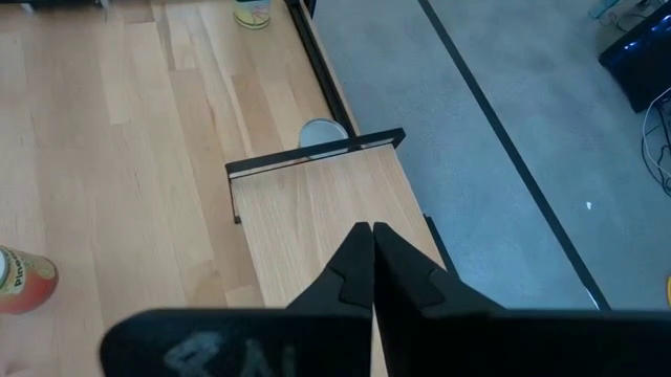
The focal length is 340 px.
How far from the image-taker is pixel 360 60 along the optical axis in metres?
1.763

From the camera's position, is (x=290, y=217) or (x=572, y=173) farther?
(x=572, y=173)

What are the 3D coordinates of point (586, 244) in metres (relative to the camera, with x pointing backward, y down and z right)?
(-1.642, 0.279, 1.230)

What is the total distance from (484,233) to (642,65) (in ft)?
5.117

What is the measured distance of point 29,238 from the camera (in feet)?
1.386

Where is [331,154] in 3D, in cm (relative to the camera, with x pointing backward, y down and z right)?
(-39.5, -3.8, -0.3)

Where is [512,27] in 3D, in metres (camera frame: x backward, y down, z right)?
(-2.146, -1.015, 1.132)

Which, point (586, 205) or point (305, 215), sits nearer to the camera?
point (305, 215)

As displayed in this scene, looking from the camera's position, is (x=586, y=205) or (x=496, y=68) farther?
(x=496, y=68)

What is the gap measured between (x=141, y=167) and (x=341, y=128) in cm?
29.2

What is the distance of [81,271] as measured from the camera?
16.59 inches

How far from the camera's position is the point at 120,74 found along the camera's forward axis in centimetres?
53.2

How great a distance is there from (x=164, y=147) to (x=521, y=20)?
2471 mm

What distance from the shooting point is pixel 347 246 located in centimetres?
8.9

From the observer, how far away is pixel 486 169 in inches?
66.22

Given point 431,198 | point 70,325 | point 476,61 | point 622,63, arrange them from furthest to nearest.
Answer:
point 622,63 → point 476,61 → point 431,198 → point 70,325

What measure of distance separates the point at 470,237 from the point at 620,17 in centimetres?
212.4

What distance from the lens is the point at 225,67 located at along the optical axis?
582 mm

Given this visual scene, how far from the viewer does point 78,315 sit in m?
0.404

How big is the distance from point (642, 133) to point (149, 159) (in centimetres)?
264.5

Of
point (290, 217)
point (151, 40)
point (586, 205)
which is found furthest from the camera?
point (586, 205)

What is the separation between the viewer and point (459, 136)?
5.635 ft

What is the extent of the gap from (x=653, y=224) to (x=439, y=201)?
1.236m
